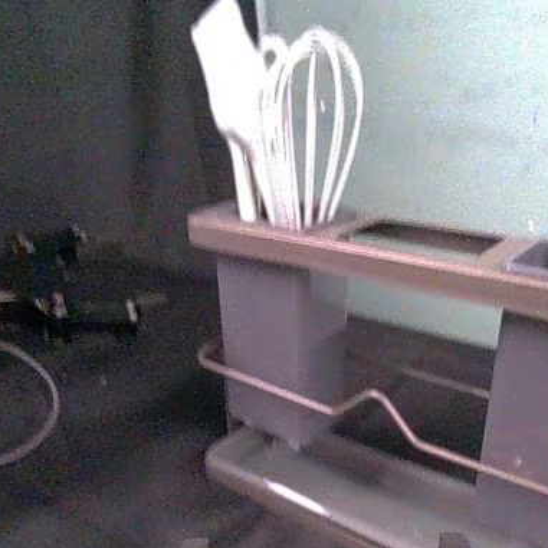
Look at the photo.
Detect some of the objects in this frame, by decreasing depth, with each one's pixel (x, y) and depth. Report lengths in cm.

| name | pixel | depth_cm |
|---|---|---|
| gray utensil holder | [279, 330] | 28.8 |
| white whisk | [285, 206] | 27.9 |

